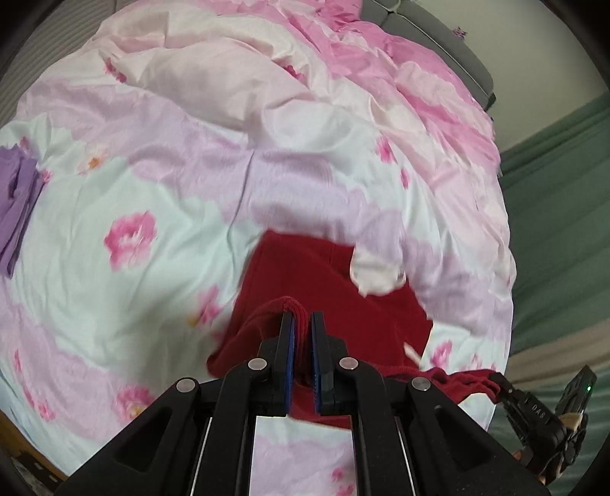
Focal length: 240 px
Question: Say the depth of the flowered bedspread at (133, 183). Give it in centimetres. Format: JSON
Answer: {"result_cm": 22.0}

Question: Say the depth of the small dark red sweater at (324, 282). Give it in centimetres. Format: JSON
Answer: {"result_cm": 26.6}

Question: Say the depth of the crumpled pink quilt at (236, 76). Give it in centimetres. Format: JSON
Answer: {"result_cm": 24.1}

